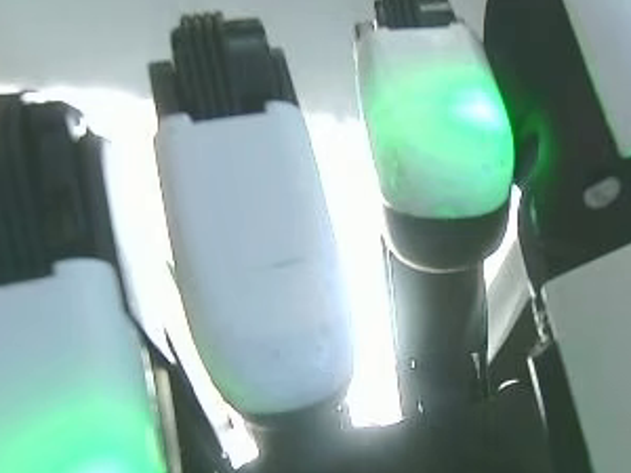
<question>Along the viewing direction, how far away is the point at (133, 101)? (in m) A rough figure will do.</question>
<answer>0.44 m</answer>
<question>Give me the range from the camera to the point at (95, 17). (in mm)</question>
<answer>412 mm</answer>
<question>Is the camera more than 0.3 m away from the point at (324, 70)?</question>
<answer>yes</answer>
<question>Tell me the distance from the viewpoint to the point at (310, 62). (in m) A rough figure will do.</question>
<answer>0.47 m</answer>
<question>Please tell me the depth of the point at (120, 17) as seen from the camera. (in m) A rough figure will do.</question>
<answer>0.42 m</answer>
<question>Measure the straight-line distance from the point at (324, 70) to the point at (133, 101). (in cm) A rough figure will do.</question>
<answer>12 cm</answer>
